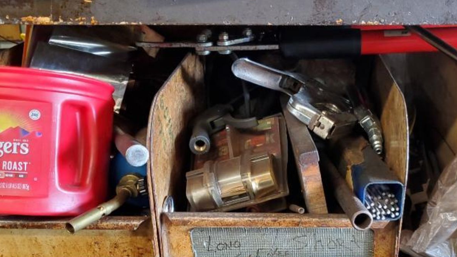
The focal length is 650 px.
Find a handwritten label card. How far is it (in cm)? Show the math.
Pixel: (281, 246)
Edges: (191, 244), (372, 246)
Apparent size = √((372 - 191)² + (246 - 244)²) = 181 px
True size ≈ 18.7 cm
Depth = focal length × true size / apparent size = 650 × 18.7 / 181 = 67.2 cm
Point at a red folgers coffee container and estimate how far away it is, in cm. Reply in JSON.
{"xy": [30, 141], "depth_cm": 59.5}
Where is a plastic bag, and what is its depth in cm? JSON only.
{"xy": [448, 211], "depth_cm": 67.4}
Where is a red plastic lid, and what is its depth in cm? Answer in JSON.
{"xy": [32, 79], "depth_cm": 58.7}
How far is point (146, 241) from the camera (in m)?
0.658
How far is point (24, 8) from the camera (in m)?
0.567
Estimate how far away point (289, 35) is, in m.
0.723
